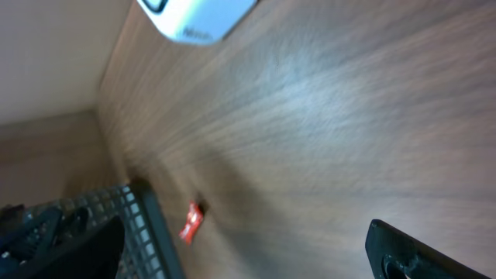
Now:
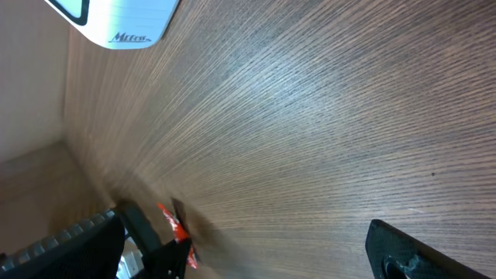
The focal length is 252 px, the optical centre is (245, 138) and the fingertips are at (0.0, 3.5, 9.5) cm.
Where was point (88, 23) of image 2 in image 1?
[162, 14]
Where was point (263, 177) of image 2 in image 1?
[294, 191]
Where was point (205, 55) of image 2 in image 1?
[264, 63]
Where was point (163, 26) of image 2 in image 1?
[228, 28]
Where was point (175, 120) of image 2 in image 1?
[215, 116]
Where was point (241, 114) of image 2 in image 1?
[287, 127]
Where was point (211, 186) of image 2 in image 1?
[237, 187]
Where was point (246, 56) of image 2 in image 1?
[307, 75]
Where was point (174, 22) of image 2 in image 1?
[241, 27]
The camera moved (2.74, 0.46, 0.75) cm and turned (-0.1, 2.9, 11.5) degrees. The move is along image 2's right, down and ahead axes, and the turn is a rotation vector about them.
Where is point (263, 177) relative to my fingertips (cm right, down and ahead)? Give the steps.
Same point in image 1: (294, 191)
Lens distortion: small
Without the rotation = (294, 191) rotated by (0.1, -2.9, -11.5) degrees = (290, 181)
Disparity in x = 290 - 263 = 27 px
Pixels from centre = 290 - 245 = 45 px
Depth = (focal length * move right - pixels from centre * move ahead) / disparity = (252 * 2.74 - 45 * 0.75) / 27 = (690.48 - 33.75) / 27 = 656.73 / 27 = 24.3 cm
Right of the camera = (x - centre x) * depth / focal length = (263 - 245) * 24.3 / 252 = 1.7 cm
Down from the camera = (y - centre y) * depth / focal length = (177 - 138) * 24.3 / 252 = 3.8 cm
From the fingertips = (right, down, depth) - fingertips = (1.7, 3.8, 24.3) - (0.0, 3.5, 9.5) = (1.7, 0.3, 14.8) cm
Would closing now pinch that exact spot? no
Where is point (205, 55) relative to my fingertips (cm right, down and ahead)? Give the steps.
Same point in image 1: (264, 63)
Lens distortion: small
Without the rotation = (264, 63) rotated by (0.1, -2.9, -11.5) degrees = (236, 62)
Disparity in x = 236 - 205 = 31 px
Pixels from centre = 236 - 245 = -9 px
Depth = (focal length * move right - pixels from centre * move ahead) / disparity = (252 * 2.74 - (-9) * 0.75) / 31 = (690.48 - (-6.75)) / 31 = 697.23 / 31 = 22.5 cm
Right of the camera = (x - centre x) * depth / focal length = (205 - 245) * 22.5 / 252 = -3.6 cm
Down from the camera = (y - centre y) * depth / focal length = (55 - 138) * 22.5 / 252 = -7.4 cm
From the fingertips = (right, down, depth) - fingertips = (-3.6, -7.4, 22.5) - (0.0, 3.5, 9.5) = (-3.6, -10.9, 13.0) cm
Would closing now pinch that exact spot? no
